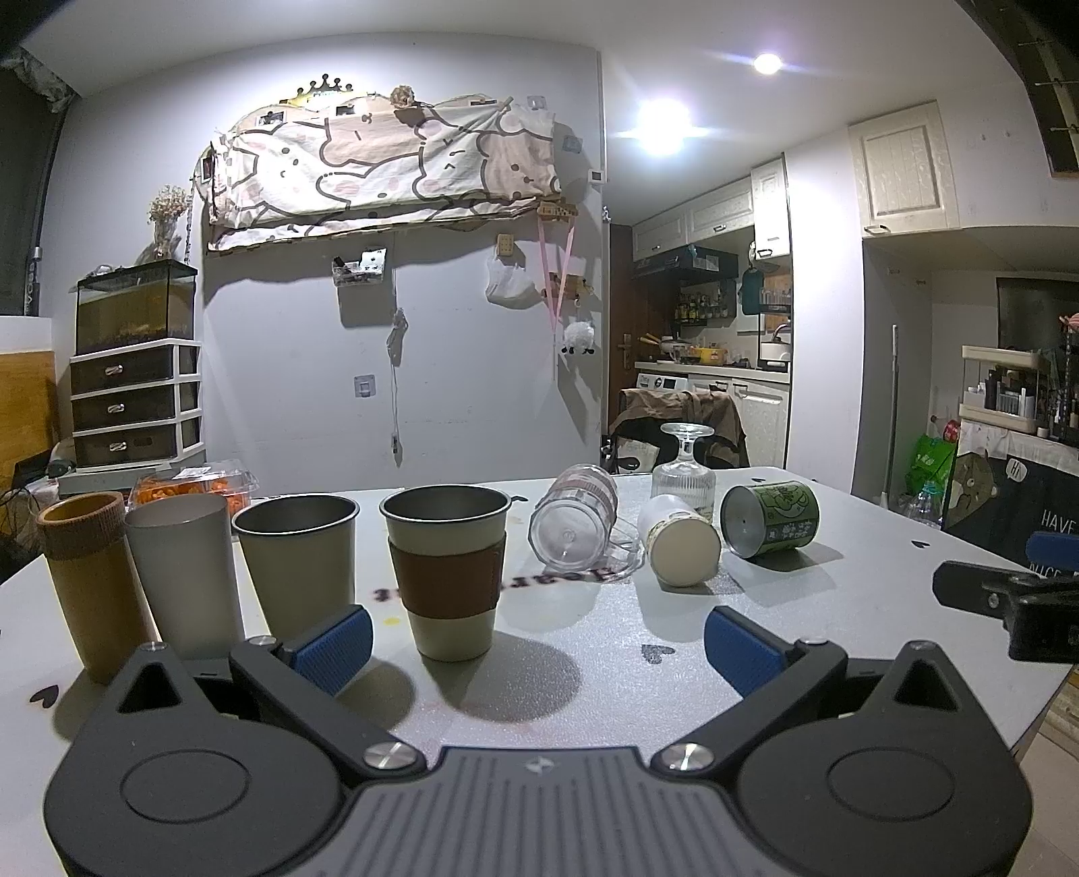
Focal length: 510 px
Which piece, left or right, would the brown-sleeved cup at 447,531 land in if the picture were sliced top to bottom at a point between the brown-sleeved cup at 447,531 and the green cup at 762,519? left
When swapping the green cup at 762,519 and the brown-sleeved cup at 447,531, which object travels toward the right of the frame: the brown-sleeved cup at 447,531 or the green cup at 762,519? the brown-sleeved cup
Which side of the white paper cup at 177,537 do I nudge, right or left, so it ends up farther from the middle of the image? right
